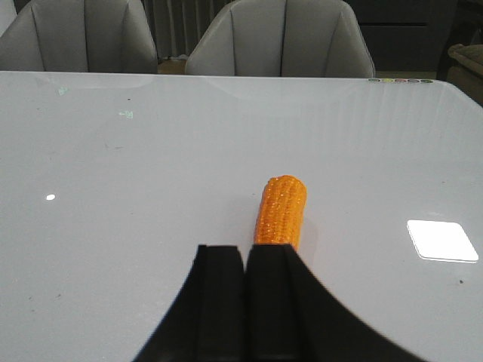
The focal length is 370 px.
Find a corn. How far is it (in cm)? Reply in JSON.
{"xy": [281, 214], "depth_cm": 34.4}
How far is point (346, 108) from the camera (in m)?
0.691
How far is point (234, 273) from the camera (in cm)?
10.0
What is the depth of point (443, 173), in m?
0.485
